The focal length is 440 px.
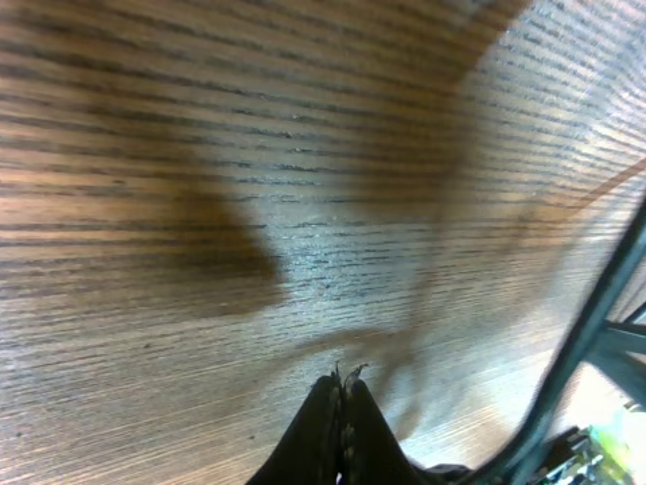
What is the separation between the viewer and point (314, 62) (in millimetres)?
64

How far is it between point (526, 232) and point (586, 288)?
9.5cm

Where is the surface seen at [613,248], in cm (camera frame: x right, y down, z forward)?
(12.5, 0.3, 18.0)

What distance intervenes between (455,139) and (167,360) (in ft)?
0.25

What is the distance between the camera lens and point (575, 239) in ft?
0.50

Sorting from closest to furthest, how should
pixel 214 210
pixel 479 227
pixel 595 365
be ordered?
pixel 214 210 → pixel 479 227 → pixel 595 365

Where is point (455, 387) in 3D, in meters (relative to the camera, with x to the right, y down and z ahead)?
(0.061, 0.067, 0.197)

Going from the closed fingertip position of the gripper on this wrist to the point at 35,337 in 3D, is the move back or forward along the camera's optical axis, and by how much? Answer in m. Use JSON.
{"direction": "back", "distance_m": 0.022}

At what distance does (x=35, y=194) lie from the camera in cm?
5.9

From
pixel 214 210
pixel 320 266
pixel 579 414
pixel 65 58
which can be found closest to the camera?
pixel 65 58

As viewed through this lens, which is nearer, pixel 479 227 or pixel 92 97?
pixel 92 97

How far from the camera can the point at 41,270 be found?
0.07 metres

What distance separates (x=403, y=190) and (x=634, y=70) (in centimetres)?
6.9

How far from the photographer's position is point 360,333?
12.3 centimetres

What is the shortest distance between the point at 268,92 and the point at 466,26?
1.43 inches

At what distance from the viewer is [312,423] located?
70mm

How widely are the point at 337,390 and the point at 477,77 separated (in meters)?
0.07

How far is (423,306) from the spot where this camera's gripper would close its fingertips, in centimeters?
4.6

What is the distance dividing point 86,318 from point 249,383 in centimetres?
4.8

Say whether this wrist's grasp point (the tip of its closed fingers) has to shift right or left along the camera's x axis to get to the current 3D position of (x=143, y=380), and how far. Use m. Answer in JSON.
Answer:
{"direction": "left", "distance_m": 0.042}

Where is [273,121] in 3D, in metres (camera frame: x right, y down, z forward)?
(-0.007, -0.018, 0.068)

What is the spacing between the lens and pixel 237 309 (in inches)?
3.60

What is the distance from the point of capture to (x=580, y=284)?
0.19m

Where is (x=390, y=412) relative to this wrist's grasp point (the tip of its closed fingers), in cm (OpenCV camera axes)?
(2.4, 3.6, 8.2)

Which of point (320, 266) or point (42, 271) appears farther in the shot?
point (320, 266)

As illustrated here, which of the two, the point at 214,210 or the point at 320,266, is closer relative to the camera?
the point at 214,210

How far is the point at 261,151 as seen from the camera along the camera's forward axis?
0.230 ft
